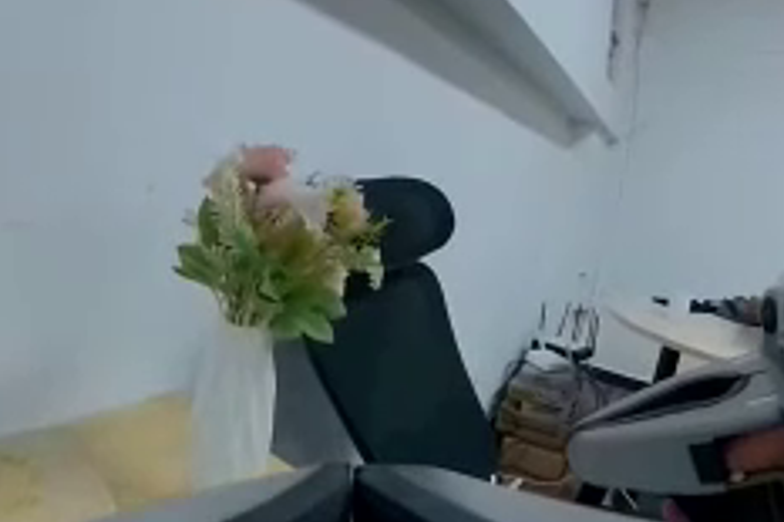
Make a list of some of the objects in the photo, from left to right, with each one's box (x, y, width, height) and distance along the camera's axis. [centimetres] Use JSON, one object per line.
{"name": "flower bouquet", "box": [175, 145, 209, 347], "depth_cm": 38.9}
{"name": "white vase", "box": [192, 320, 84, 172], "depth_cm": 40.5}
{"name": "black office chair", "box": [273, 178, 225, 300], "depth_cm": 81.8}
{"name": "white round table", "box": [602, 300, 162, 70], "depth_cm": 139.0}

